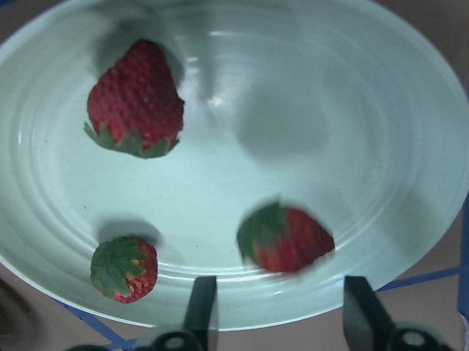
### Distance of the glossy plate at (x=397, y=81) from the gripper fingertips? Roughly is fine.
Approx. 84 mm.

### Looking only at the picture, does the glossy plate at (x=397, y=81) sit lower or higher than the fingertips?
Higher.

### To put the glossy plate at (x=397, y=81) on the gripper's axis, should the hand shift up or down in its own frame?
Up.

